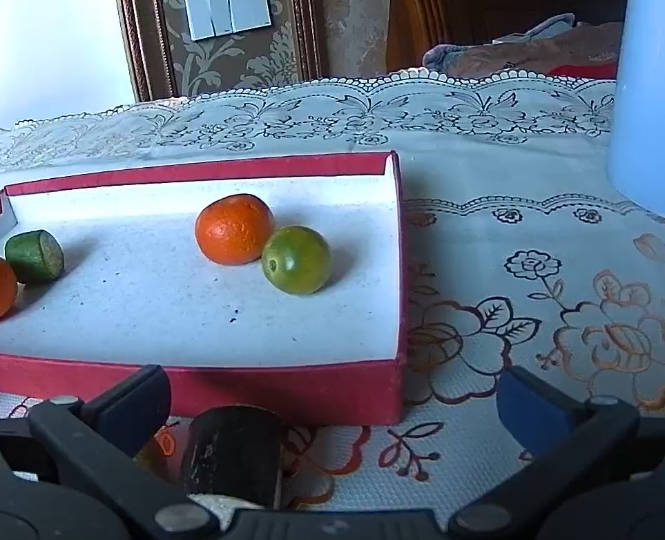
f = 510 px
Q: I need to know which of the shallow red-walled cardboard tray @ column 280, row 395 and the green citrus @ column 295, row 260 is farther from the camera.
A. the shallow red-walled cardboard tray
B. the green citrus
A: B. the green citrus
Q: Of pixel column 516, row 88 and pixel column 327, row 43, which lies nearer to the camera?
A. pixel column 327, row 43
B. pixel column 516, row 88
A: B. pixel column 516, row 88
Q: whats closer to the camera pixel column 438, row 155 or pixel column 516, row 201
A. pixel column 516, row 201
B. pixel column 438, row 155
A: A. pixel column 516, row 201
Q: Tell me the distance from the viewpoint to pixel column 74, row 97.
A. 87.6 centimeters
B. 158.0 centimeters
C. 26.9 centimeters
D. 48.5 centimeters
A: A. 87.6 centimeters
Q: Which sits in front relative to the camera, pixel column 516, row 251 or pixel column 474, row 26?
A. pixel column 516, row 251
B. pixel column 474, row 26
A: A. pixel column 516, row 251
Q: Let me check the distance from pixel column 438, row 155 to the green citrus @ column 295, row 260.
A. 9.4 centimeters
B. 4.3 centimeters
C. 20.6 centimeters
A: C. 20.6 centimeters
